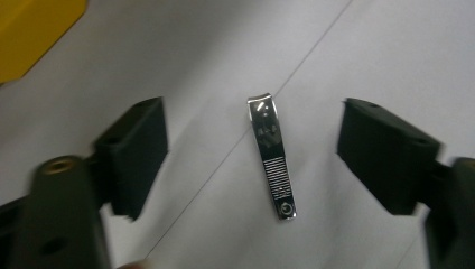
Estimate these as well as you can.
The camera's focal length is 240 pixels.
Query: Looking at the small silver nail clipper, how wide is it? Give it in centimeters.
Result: roughly 1.0 cm
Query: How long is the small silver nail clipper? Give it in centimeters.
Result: roughly 5.7 cm
